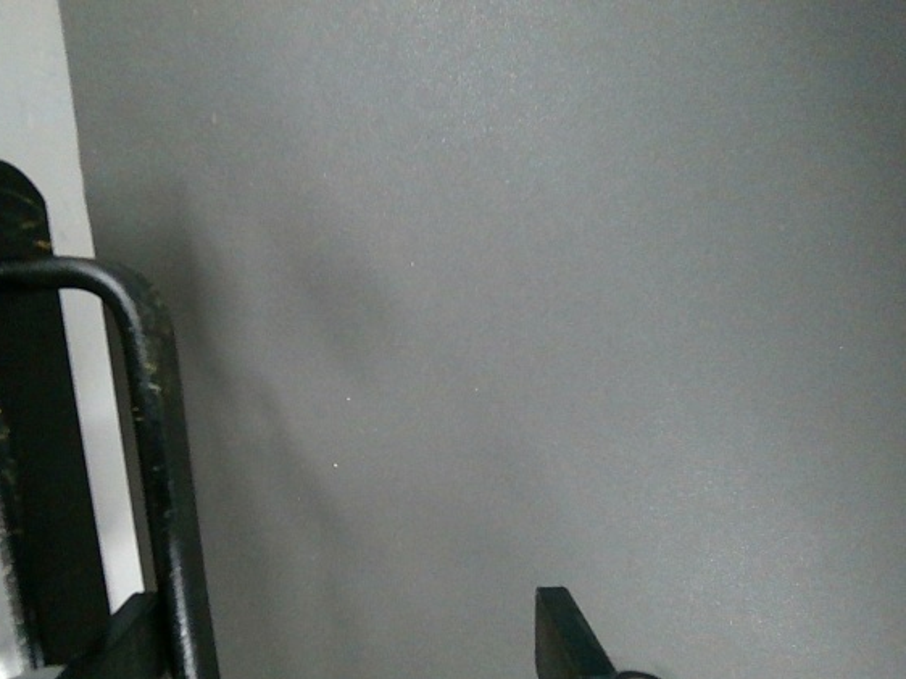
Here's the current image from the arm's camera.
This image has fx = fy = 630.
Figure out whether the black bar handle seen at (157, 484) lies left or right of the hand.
Left.
